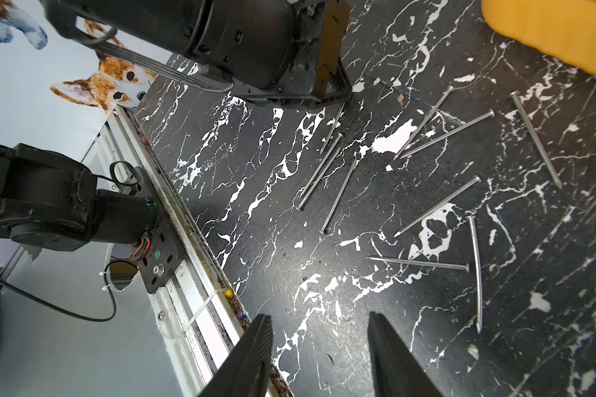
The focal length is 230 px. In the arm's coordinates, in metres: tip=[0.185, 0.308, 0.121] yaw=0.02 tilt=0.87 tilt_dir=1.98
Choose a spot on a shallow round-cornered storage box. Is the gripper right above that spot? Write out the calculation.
Shallow round-cornered storage box: at (594, 25)
Going straight down, the gripper lands at: (376, 301)
Gap right in the picture ≈ 0.148 m
Gap up in the picture ≈ 0.149 m
Picture right, in the arm's axes = (cos(yaw), sin(yaw)) = (cos(0.02), sin(0.02)) = (1.000, 0.020)
Picture up, in the arm's axes = (-sin(yaw), cos(yaw)) = (-0.020, 1.000)
Move = gap right × picture right + gap up × picture up = 0.148 × (1.000, 0.020) + 0.149 × (-0.020, 1.000) = (0.145, 0.152) m
New position = tip + move = (0.185, 0.308) + (0.145, 0.152) = (0.330, 0.460) m
Length of the move = √(0.145² + 0.152²) = 0.210 m
Lined up (within 0.02 m)? 0.210 ≥ 0.02, so no
